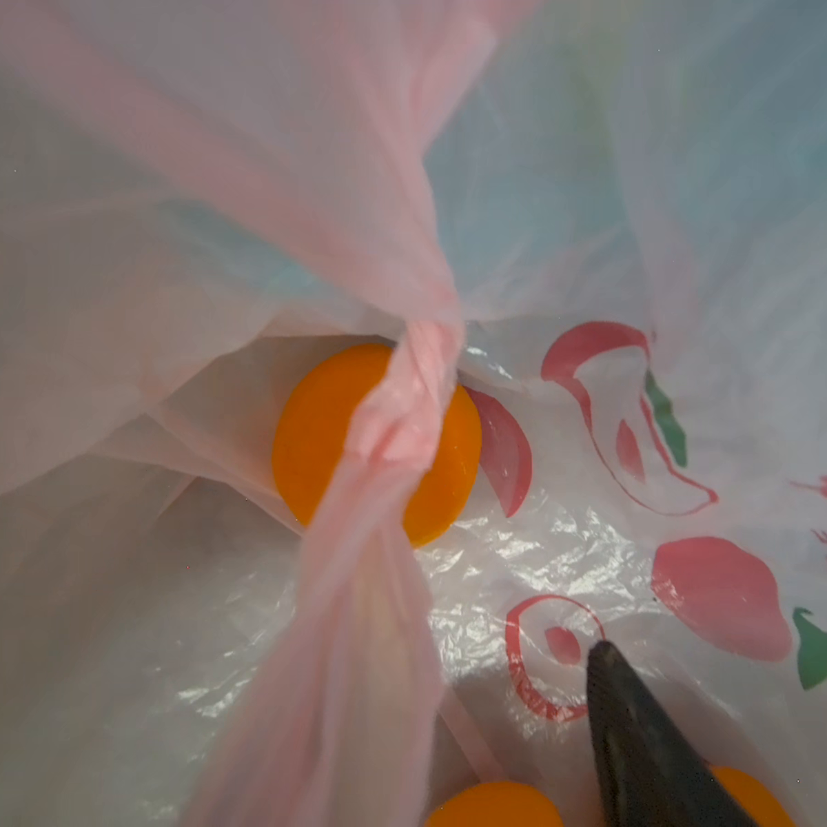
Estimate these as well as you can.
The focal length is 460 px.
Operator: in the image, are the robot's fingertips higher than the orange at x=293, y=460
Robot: no
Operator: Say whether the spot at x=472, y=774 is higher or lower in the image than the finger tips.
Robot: lower
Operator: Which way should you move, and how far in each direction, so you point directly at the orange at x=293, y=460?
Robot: left 0.060 meters, then up 0.000 meters
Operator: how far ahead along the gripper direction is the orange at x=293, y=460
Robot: ~0.074 meters
